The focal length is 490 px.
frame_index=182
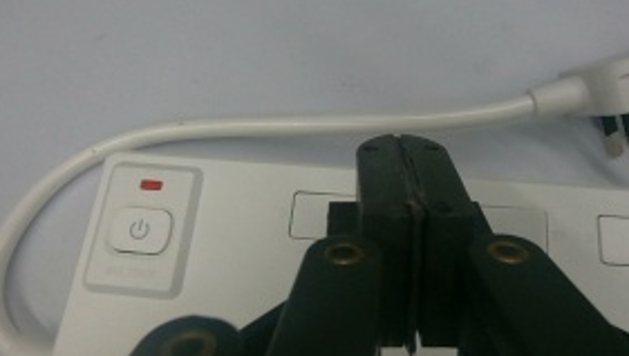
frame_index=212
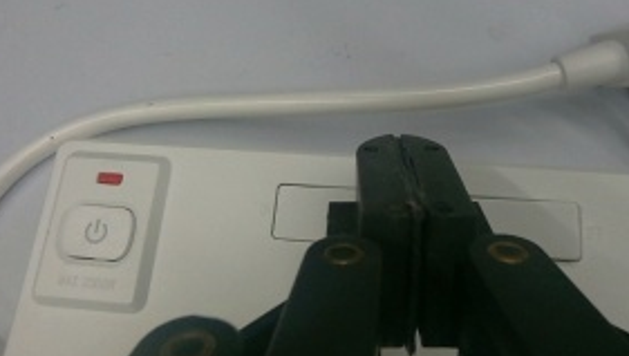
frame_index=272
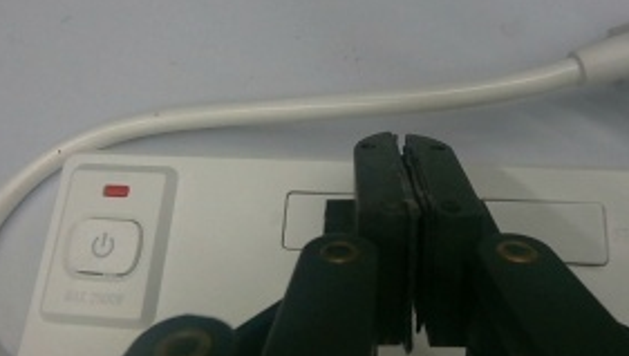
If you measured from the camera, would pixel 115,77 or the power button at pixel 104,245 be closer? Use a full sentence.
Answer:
Between pixel 115,77 and the power button at pixel 104,245, the one more in the foreground is the power button at pixel 104,245.
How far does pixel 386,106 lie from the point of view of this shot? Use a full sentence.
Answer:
The estimated depth of pixel 386,106 from the camera is 0.130 meters.
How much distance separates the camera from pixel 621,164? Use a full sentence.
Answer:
From where the picture was taken, pixel 621,164 is about 0.130 meters away.
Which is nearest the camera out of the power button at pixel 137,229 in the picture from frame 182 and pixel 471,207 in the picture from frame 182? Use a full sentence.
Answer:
Between the power button at pixel 137,229 in the picture from frame 182 and pixel 471,207 in the picture from frame 182, the one more in the foreground is pixel 471,207 in the picture from frame 182.
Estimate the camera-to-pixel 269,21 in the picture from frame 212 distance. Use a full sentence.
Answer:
The distance from the camera to pixel 269,21 in the picture from frame 212 is 0.166 meters.
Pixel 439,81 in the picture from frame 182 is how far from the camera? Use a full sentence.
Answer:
Pixel 439,81 in the picture from frame 182 appears at a camera distance of 0.179 meters.
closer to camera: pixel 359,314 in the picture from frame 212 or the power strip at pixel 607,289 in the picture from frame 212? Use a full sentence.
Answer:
Of pixel 359,314 in the picture from frame 212 and the power strip at pixel 607,289 in the picture from frame 212, nearest the camera position is pixel 359,314 in the picture from frame 212.
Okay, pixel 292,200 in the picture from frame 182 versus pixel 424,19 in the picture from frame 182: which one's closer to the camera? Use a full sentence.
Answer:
Looking at pixel 292,200 in the picture from frame 182 and pixel 424,19 in the picture from frame 182, the camera sits closer to pixel 292,200 in the picture from frame 182.
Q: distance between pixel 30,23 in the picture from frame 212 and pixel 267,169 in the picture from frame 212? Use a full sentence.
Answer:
Pixel 267,169 in the picture from frame 212 lies at a distance from pixel 30,23 in the picture from frame 212 of about 0.118 meters.
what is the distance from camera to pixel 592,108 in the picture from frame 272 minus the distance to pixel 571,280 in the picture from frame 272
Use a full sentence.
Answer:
Taking pixel 571,280 in the picture from frame 272 as the reference, pixel 592,108 in the picture from frame 272 is farther away by 0.073 meters.
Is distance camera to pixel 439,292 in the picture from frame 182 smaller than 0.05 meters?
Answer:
No
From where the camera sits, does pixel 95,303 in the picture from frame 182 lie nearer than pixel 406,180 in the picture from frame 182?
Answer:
No
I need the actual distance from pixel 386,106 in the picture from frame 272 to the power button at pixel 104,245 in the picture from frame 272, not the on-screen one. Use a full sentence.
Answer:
The straight-line distance between pixel 386,106 in the picture from frame 272 and the power button at pixel 104,245 in the picture from frame 272 is 0.080 meters.
